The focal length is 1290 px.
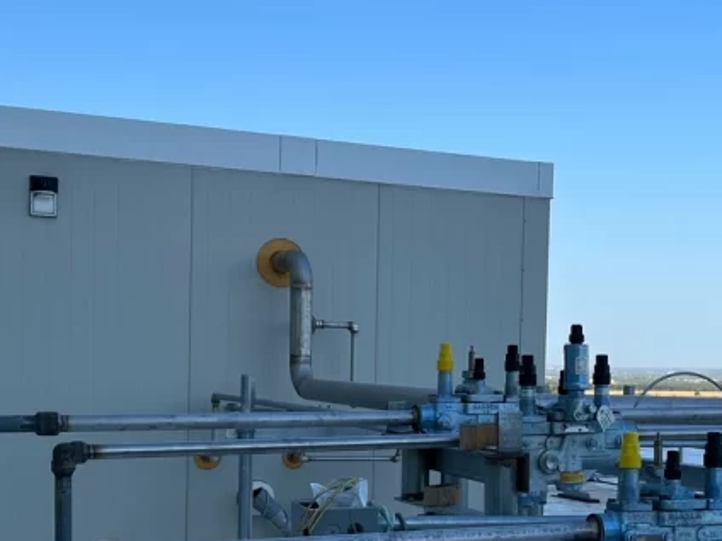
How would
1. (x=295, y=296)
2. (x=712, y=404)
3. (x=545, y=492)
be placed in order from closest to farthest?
(x=545, y=492) < (x=712, y=404) < (x=295, y=296)

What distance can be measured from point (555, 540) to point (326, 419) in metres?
1.20

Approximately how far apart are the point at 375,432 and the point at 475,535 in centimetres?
173

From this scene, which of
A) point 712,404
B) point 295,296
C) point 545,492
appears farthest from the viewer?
point 295,296

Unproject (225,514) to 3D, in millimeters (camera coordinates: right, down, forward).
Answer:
(-656, 1193, 6343)

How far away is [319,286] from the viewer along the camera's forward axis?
6.65 meters

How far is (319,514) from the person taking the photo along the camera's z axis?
3.43m

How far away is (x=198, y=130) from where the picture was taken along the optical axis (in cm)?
644

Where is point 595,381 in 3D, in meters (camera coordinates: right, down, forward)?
(0.58, 0.28, 3.16)

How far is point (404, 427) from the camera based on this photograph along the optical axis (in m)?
3.43

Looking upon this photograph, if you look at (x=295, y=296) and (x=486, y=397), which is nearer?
(x=486, y=397)

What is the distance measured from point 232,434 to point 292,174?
4.36 ft

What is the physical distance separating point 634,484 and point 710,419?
169cm

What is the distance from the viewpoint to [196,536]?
621 centimetres

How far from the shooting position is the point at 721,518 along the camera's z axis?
212 centimetres

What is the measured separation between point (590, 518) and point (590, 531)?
0.02m

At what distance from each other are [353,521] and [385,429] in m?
0.66

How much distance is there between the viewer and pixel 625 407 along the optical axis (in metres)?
3.57

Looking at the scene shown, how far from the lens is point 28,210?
616cm

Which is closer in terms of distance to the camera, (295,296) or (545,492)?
(545,492)

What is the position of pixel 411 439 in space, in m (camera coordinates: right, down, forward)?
(0.12, 0.42, 3.20)

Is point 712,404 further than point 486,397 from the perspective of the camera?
Yes

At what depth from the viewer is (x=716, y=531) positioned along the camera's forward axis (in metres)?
2.11
